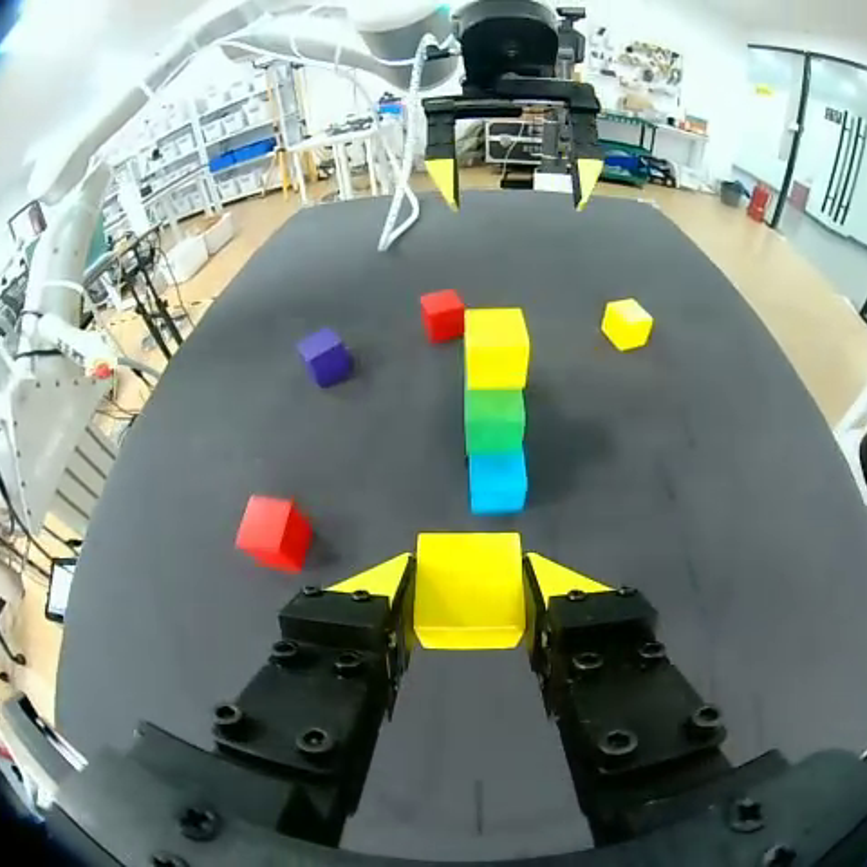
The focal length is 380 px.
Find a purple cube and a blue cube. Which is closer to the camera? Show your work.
Purple cube: pixel (324, 353), depth ≈ 26.7 cm
Blue cube: pixel (497, 477), depth ≈ 20.1 cm
Depths: 20.1 < 26.7
Closer to the camera: blue cube
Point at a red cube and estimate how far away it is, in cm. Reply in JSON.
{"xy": [277, 533], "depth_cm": 17.4}
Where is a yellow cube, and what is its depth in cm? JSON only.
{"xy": [625, 326], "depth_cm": 29.6}
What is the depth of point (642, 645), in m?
0.063
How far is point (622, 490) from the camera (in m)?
0.226
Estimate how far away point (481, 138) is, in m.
3.112
